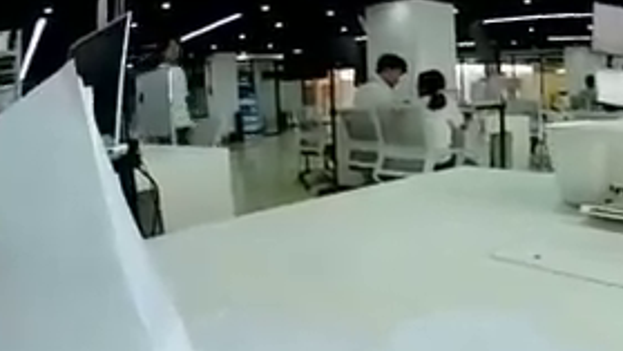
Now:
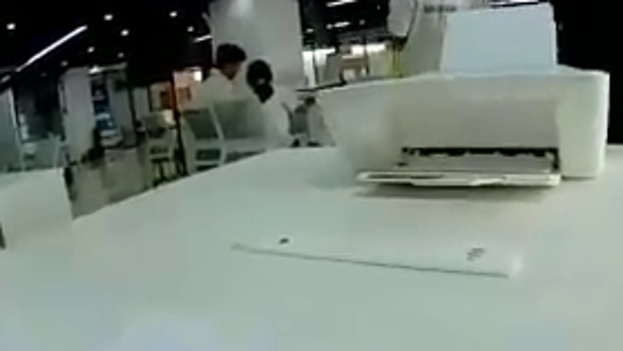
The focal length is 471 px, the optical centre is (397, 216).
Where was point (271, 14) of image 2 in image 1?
[427, 25]
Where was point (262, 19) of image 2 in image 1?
[418, 28]
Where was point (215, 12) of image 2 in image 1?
[371, 16]
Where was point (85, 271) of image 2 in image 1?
[340, 259]
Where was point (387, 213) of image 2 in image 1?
[607, 243]
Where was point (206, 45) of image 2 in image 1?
[361, 47]
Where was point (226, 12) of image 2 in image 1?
[383, 17]
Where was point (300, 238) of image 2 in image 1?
[547, 257]
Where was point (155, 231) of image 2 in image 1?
[393, 230]
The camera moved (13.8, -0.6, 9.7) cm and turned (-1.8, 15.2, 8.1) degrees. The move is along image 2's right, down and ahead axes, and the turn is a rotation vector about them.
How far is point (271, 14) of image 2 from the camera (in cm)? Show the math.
In image 1: (427, 25)
Lens distortion: too large to triangulate
Estimated depth ~ 528.4 cm
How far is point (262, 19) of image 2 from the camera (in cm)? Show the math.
In image 1: (418, 28)
Lens distortion: too large to triangulate
Estimated depth ~ 522.8 cm
